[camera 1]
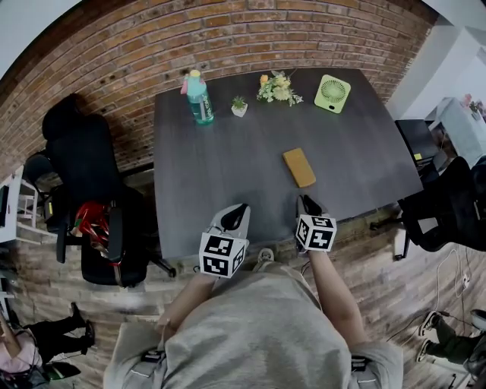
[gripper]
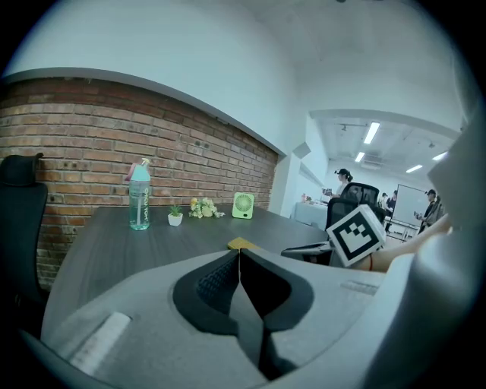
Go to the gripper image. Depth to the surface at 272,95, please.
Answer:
98.6 cm
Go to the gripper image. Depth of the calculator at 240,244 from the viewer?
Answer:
40.8 cm
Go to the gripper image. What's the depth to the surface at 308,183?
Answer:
304.0 cm
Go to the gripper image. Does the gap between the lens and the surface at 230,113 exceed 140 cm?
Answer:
No
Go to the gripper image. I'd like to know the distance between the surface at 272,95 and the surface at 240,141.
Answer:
66.3 cm
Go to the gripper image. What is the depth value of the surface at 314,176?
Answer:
293.2 cm
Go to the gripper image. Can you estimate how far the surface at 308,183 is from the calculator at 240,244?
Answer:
331.5 cm
